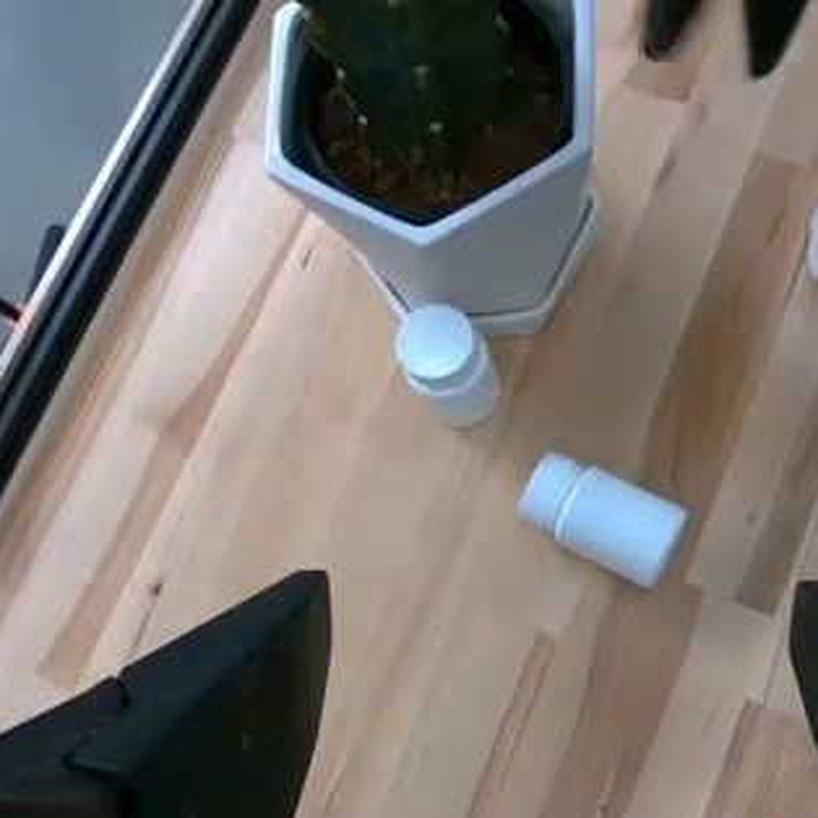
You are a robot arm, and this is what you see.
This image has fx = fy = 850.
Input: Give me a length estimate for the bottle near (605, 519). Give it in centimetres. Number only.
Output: 7.0
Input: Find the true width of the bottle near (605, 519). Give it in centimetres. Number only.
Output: 3.8
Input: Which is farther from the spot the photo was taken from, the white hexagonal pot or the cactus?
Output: white hexagonal pot
